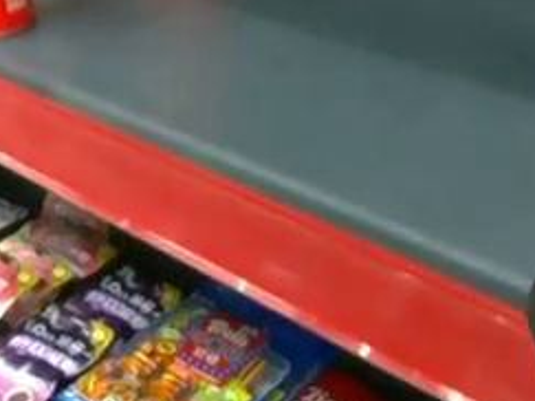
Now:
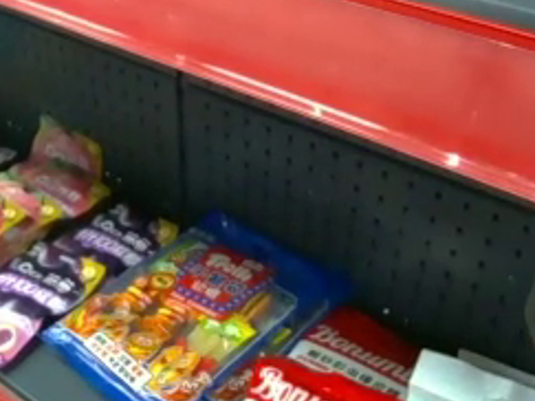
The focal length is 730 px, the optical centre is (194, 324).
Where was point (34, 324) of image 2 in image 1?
[48, 387]
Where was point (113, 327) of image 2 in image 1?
[122, 392]
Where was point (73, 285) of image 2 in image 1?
[84, 347]
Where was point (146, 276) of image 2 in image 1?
[151, 342]
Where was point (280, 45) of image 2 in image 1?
[268, 259]
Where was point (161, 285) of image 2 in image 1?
[166, 351]
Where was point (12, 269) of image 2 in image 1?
[26, 331]
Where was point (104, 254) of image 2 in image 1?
[112, 317]
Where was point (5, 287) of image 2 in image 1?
[21, 350]
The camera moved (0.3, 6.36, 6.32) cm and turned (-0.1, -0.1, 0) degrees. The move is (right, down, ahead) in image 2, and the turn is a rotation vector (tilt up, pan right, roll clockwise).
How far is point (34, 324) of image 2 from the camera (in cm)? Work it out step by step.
Match in image 1: (48, 387)
Lens distortion: small
With the camera's turn undone = (48, 387) rotated by (0.1, 0.1, 0) degrees = (49, 386)
Parallax in y = 386 - 324 = 62 px
Pixels from centre = 386 - 324 = 62 px
Depth = (focal length · move down - pixels from centre · move ahead) / parallax = (730 · 6.36 - 62 · 6.32) / 62 = (4642.8 - 391.84) / 62 = 4250.96 / 62 = 68.6 cm
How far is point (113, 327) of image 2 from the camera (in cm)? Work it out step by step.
Match in image 1: (122, 392)
Lens distortion: small
With the camera's turn undone = (122, 392) rotated by (0.1, 0.1, 0) degrees = (123, 391)
Parallax in y = 391 - 327 = 64 px
Pixels from centre = 391 - 324 = 67 px
Depth = (focal length · move down - pixels from centre · move ahead) / parallax = (730 · 6.36 - 67 · 6.32) / 64 = (4642.8 - 423.44) / 64 = 4219.36 / 64 = 65.9 cm
